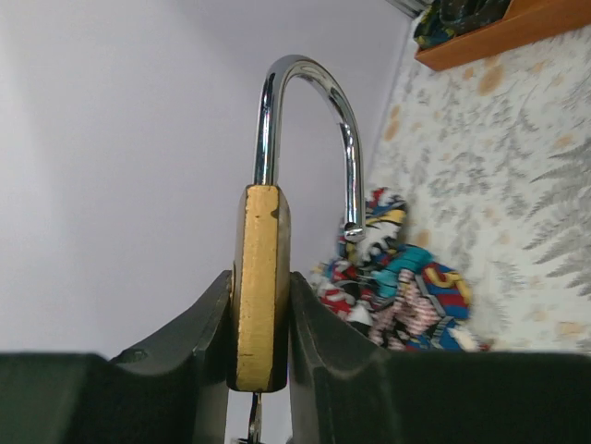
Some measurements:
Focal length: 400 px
Camera distance of pixel (51, 166)? Measure in centimeters. Digits only. -> 55.5
Quick one: depth of pixel (576, 139)? Measure in centimeters. Digits only. -> 38.9
What is the Euclidean distance between pixel (584, 286) and pixel (30, 425)? Measure in centimeters. Digits only. -> 39.8
Order pixel (187, 302) and pixel (584, 286) by distance to the camera: which is closest? -> pixel (584, 286)
Which is the closer of the two, pixel (30, 425) or pixel (111, 214)? -> pixel (30, 425)
